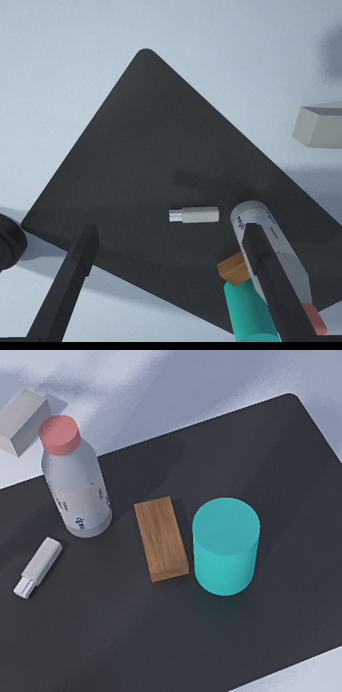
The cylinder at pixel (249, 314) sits 28.1 cm from the camera.
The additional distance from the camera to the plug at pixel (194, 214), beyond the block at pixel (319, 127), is 6.5 cm.
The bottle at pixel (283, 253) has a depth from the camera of 19.5 cm.
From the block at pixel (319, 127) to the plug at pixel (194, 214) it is 14.6 cm.
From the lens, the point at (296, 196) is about 26.0 cm away.
